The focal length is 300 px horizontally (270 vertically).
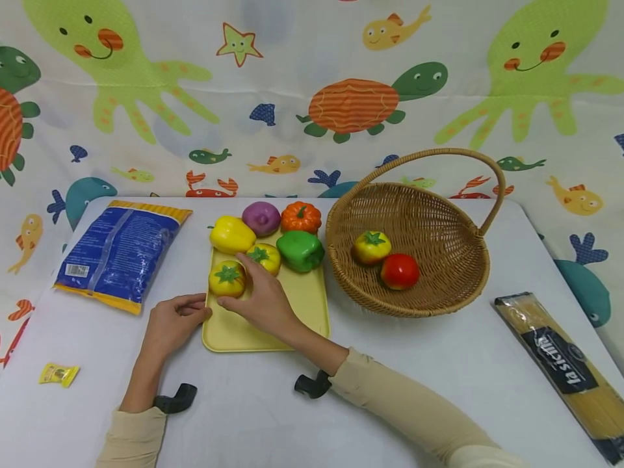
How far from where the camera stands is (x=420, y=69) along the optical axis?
0.476 metres

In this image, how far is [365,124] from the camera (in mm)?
553

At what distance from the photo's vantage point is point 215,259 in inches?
23.55

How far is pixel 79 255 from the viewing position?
52.2 centimetres

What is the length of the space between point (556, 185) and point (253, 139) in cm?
61.0

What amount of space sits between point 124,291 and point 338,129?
0.502 meters

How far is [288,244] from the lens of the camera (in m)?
0.578

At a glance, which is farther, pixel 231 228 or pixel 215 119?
pixel 231 228

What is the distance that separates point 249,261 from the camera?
0.482 m

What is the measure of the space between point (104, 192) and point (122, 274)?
279 mm

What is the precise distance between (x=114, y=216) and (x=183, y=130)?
0.239m

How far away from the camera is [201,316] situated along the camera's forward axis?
0.498m

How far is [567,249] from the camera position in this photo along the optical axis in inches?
25.93

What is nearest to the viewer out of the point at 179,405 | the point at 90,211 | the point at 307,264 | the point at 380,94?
the point at 179,405

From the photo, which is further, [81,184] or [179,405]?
[81,184]

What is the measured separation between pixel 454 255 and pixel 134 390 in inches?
22.45

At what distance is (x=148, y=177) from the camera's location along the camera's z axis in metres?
0.647

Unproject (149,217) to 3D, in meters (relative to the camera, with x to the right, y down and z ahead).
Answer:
(-0.328, -0.036, 0.584)

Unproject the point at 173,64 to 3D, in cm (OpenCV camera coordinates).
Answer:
(-20.5, -27.9, 43.4)

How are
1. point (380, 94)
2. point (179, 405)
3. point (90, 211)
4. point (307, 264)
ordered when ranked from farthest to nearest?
point (90, 211), point (307, 264), point (380, 94), point (179, 405)

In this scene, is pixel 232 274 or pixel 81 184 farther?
pixel 81 184

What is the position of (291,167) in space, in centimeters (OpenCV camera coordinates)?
(-4.4, -15.4, 63.0)

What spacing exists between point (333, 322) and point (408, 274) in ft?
0.533
